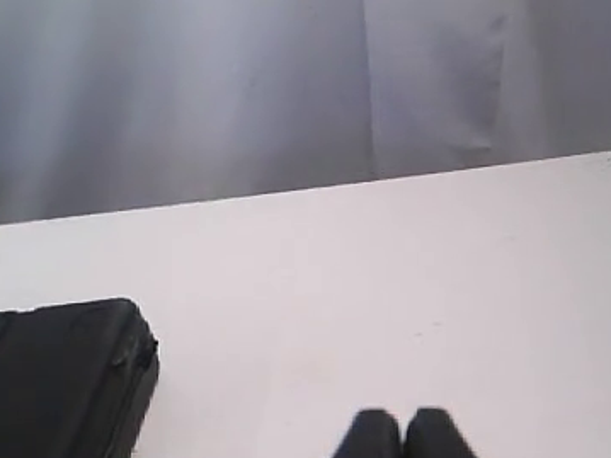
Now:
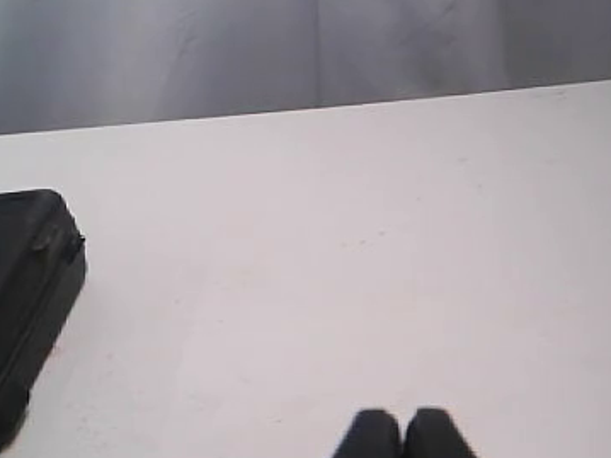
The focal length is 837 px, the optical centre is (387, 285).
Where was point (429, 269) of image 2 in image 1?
[485, 364]
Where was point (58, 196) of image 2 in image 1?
[133, 305]
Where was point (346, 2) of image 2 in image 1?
[394, 75]
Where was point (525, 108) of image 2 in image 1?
[573, 178]
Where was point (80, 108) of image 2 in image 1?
[142, 182]
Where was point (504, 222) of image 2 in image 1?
[557, 309]
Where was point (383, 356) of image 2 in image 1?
out of view
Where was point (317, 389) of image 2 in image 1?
out of view
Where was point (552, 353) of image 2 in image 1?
out of view
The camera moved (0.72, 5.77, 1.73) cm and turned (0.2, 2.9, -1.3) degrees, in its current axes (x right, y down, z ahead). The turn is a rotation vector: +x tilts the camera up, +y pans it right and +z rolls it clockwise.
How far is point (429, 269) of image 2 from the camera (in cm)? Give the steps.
In image 1: (485, 364)
Lens distortion: small
Corrected for the turn = (485, 364) rotated by (-0.2, -2.9, 1.3) degrees = (440, 368)
Parallax in y = 368 - 269 = 99 px
Pixels from centre = 368 - 285 = 83 px
Depth = (focal length × move down - pixels from centre × move ahead) / parallax = (837 × 5.77 - 83 × 1.73) / 99 = (4829.49 - 143.59) / 99 = 4685.9 / 99 = 47.3 cm
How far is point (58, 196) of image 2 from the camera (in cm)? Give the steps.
In image 1: (133, 305)
Lens distortion: small
Corrected for the turn = (133, 305) rotated by (-0.2, -2.9, 1.3) degrees = (86, 302)
Parallax in y = 302 - 196 = 106 px
Pixels from centre = 302 - 285 = 17 px
Depth = (focal length × move down - pixels from centre × move ahead) / parallax = (837 × 5.77 - 17 × 1.73) / 106 = (4829.49 - 29.41) / 106 = 4800.08 / 106 = 45.3 cm
